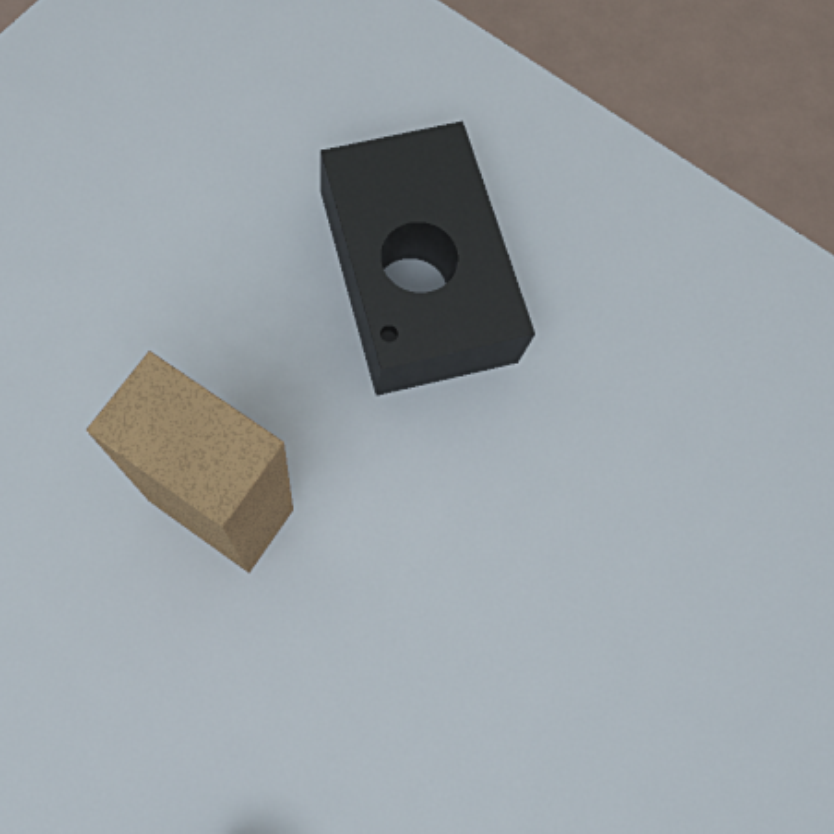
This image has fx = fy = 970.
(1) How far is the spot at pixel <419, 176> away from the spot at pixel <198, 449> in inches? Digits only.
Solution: 12
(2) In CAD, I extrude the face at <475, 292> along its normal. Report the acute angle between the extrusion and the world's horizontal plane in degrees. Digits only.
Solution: 90
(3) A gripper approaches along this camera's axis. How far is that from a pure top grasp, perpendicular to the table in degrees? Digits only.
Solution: 16
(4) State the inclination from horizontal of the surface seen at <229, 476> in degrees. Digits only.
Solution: 0
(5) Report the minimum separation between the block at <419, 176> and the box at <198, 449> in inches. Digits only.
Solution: 4
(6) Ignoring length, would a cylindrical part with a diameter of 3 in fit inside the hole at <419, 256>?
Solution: No
